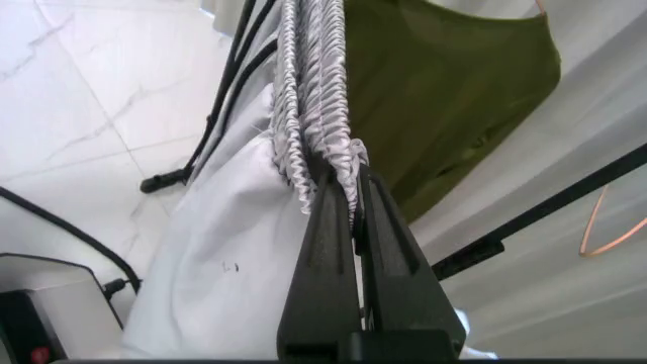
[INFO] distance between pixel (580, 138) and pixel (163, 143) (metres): 1.39
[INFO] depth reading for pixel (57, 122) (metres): 1.09
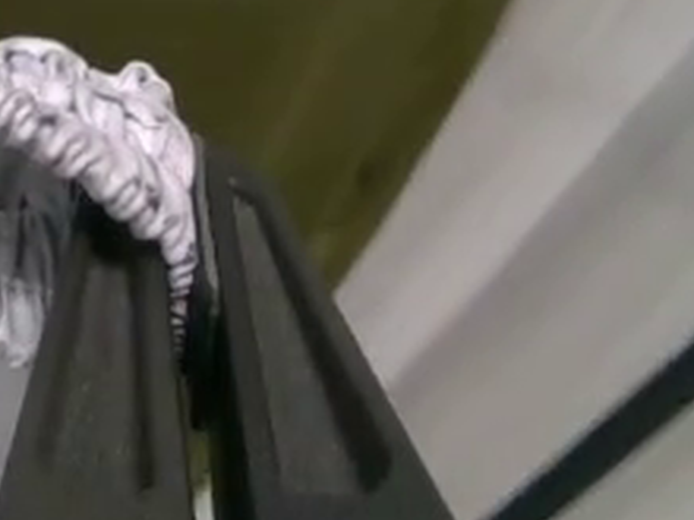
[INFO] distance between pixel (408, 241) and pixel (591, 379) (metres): 0.25
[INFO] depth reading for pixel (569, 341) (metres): 1.20
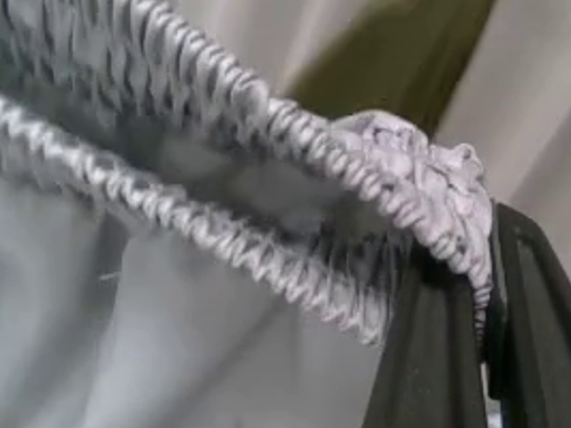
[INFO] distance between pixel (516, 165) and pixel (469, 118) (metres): 0.11
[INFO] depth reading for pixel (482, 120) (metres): 1.12
